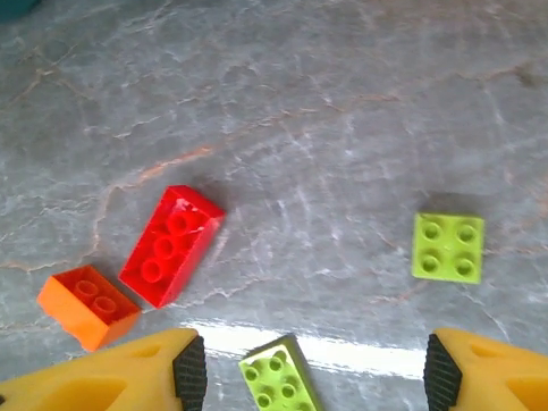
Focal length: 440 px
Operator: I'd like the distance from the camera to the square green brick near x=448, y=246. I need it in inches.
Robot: The depth is 8.2 in.
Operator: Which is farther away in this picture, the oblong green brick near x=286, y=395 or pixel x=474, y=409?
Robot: The farther one is the oblong green brick near x=286, y=395.
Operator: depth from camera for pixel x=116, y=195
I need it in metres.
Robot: Depth: 0.290 m.
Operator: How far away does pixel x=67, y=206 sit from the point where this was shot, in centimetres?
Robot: 30.3 cm or so.
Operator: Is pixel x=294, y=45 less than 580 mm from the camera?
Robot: Yes
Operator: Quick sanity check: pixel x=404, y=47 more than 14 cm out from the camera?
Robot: Yes
